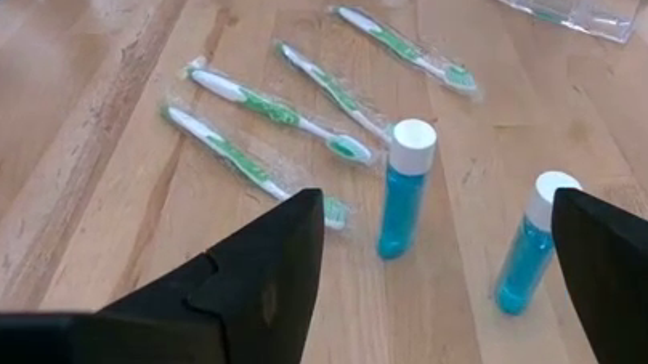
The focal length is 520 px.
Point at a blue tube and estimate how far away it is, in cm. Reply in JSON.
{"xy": [533, 246], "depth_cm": 25.0}
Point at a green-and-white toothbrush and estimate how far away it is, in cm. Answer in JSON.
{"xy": [451, 74], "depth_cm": 43.5}
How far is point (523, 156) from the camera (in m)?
0.381
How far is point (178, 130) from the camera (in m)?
0.379
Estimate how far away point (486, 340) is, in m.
0.272
